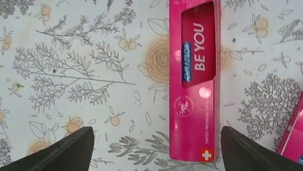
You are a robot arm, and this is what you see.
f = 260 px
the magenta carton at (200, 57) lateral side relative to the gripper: right
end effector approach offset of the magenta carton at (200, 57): 0.071 m
